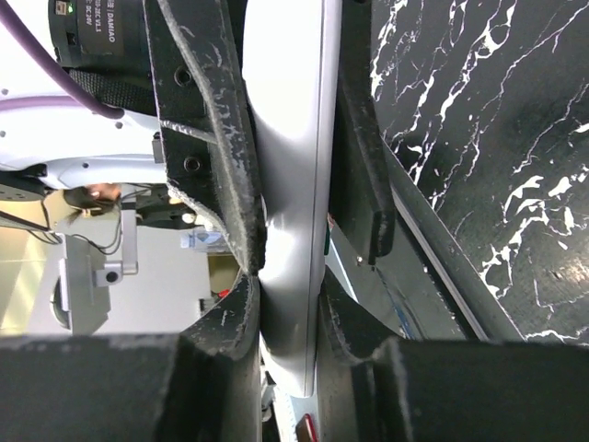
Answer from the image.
Of the surface at [481, 39] and the surface at [372, 303], the one sitting further away is the surface at [372, 303].
The estimated depth of the surface at [407, 152] from the camera is 14.2 inches.
The distance from the surface at [174, 21] to the surface at [407, 152] is 12.0 inches.
The camera sees the surface at [535, 301] at a depth of 9.3 inches.
The depth at the surface at [406, 227] is 14.3 inches.
The surface at [174, 21] lies at roughly 3.6 inches from the camera.
